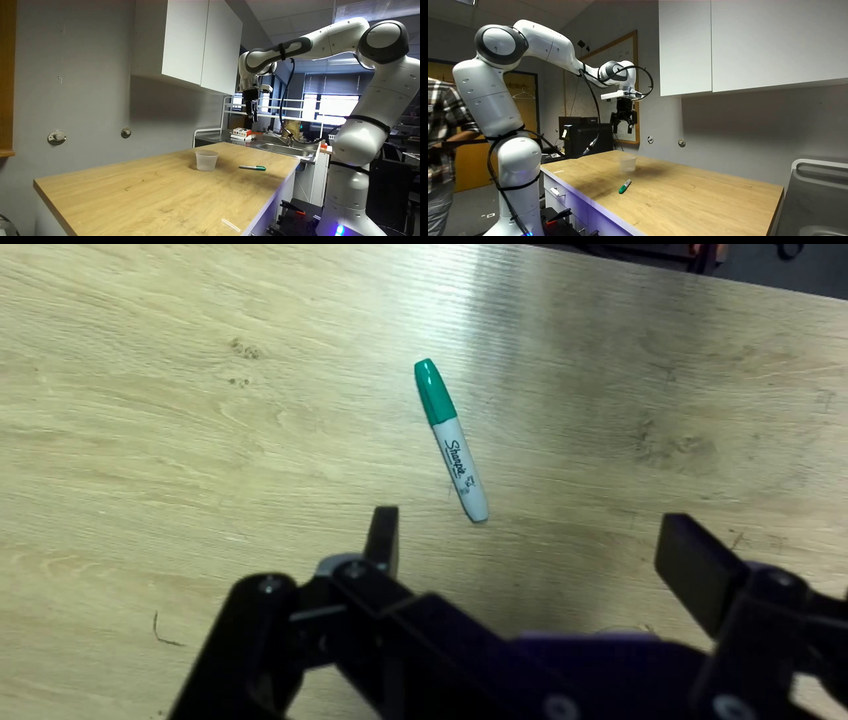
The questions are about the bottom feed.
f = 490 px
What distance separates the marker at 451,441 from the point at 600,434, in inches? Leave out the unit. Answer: 4.8
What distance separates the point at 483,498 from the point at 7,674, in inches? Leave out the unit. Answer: 18.8
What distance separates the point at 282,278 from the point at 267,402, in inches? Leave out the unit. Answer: 4.0
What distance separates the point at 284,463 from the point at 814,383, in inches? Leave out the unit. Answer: 17.1
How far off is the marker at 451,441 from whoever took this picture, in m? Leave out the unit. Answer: 0.393
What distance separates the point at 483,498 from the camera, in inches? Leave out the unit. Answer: 15.9
